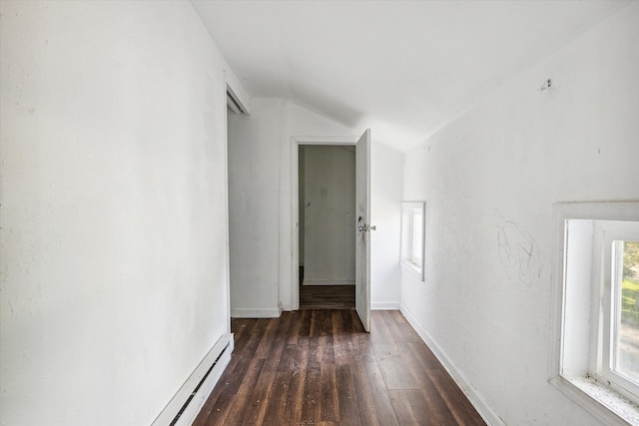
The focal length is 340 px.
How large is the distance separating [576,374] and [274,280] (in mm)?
2716

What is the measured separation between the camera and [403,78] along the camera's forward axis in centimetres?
204

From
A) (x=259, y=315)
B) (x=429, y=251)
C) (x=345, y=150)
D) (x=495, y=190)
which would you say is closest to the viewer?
(x=495, y=190)

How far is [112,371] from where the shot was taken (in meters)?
1.13

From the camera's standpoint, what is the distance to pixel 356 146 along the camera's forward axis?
11.8ft

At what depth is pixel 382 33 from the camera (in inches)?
66.0

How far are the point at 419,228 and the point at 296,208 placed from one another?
1.31 meters

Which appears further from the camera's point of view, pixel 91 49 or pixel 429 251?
pixel 429 251

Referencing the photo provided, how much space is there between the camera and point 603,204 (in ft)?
3.43

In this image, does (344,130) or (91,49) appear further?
(344,130)

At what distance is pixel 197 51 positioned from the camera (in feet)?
6.40

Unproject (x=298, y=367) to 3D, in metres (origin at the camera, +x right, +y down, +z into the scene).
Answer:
(-0.15, 1.10, 2.39)

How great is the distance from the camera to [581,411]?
1.13m

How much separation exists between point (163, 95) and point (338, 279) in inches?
154

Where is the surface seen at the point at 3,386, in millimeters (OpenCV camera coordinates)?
(-713, 392, 756)

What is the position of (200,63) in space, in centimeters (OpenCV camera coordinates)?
(-71, -90, 201)

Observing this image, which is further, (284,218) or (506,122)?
(284,218)

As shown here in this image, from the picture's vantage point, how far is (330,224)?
502cm

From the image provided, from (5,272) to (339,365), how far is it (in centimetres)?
210

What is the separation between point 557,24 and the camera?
1.14m

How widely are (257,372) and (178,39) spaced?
210 cm

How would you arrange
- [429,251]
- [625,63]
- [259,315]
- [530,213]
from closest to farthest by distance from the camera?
1. [625,63]
2. [530,213]
3. [429,251]
4. [259,315]

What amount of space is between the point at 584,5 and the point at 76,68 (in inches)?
60.3
